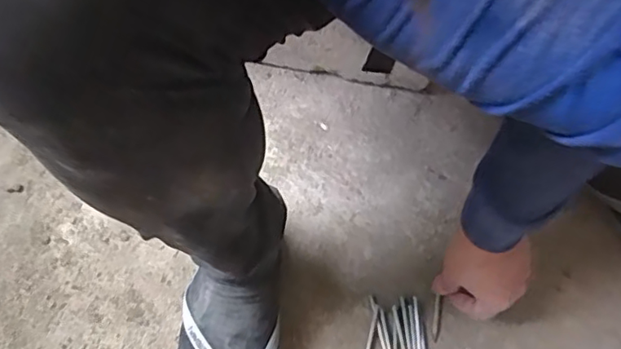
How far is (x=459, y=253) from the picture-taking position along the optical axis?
21.19 inches

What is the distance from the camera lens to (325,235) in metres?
0.661

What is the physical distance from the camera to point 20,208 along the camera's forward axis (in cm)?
65.0

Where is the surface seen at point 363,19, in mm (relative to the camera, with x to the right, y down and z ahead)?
(24, -72, 272)

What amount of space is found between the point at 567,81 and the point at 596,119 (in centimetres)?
1.9

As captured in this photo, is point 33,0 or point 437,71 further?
point 437,71

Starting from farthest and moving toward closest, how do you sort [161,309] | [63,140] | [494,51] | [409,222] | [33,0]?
[409,222] → [161,309] → [494,51] → [63,140] → [33,0]

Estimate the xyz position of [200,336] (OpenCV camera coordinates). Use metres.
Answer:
(-0.110, 0.162, 0.549)

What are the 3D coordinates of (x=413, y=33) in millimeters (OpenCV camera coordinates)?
(46, -63, 262)

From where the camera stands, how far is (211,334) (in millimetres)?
543

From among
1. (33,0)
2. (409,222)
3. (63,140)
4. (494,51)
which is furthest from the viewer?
(409,222)

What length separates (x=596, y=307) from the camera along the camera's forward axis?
24.87 inches

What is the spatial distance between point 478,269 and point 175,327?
322 millimetres

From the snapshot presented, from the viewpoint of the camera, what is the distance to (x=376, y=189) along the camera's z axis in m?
0.692

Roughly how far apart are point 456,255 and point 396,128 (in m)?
0.238

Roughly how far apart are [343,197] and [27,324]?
0.382 m

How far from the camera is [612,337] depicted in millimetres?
617

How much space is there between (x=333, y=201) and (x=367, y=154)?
7.8cm

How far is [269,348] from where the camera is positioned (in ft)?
1.783

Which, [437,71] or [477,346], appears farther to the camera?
[477,346]

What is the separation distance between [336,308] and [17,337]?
1.134 feet

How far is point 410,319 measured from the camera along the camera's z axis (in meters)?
0.617

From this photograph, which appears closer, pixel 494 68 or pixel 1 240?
pixel 494 68
